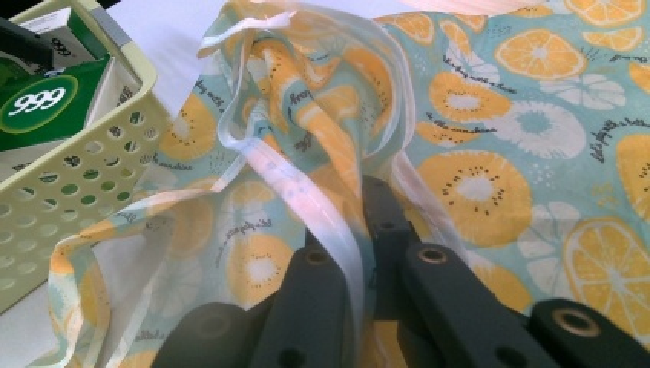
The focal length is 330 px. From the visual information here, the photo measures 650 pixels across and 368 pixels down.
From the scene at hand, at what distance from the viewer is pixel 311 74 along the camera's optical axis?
0.167 m

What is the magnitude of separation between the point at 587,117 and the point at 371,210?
21.0 cm

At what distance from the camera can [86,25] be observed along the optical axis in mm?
279

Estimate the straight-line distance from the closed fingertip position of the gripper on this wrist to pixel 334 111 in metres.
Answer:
0.054

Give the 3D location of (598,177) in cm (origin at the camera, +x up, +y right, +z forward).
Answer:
(0.4, 16.2, 19.5)

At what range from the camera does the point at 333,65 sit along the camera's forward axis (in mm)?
166

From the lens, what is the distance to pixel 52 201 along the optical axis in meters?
0.207

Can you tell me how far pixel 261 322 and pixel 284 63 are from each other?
0.431ft

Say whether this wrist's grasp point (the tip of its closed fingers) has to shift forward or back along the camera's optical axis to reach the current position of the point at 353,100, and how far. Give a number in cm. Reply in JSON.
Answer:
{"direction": "forward", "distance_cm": 4.6}

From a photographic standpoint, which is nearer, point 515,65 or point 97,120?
point 97,120

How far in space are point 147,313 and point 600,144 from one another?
297 millimetres

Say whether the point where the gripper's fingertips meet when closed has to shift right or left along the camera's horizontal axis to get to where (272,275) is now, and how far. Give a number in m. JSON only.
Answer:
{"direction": "left", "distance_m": 0.041}

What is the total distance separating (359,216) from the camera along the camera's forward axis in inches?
3.50

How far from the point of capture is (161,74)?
0.353 metres

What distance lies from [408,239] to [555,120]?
20.1 centimetres

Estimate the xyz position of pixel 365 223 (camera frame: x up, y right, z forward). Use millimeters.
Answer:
(-10, 11, 87)

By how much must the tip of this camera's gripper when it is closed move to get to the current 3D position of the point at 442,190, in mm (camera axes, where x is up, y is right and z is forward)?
(2, 63, 91)

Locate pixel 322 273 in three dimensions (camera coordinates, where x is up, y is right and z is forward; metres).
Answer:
(-0.018, 0.000, 0.068)

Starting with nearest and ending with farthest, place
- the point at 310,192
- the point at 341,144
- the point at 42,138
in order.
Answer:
1. the point at 310,192
2. the point at 341,144
3. the point at 42,138

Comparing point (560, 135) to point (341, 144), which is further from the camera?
point (560, 135)

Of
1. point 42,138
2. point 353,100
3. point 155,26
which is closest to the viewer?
point 353,100

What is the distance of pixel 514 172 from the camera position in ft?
0.668

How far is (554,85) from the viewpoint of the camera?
23.3 cm

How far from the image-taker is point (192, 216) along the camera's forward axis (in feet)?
0.734

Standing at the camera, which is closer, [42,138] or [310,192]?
[310,192]

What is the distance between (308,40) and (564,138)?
17.2 cm

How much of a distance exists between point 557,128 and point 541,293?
0.111 meters
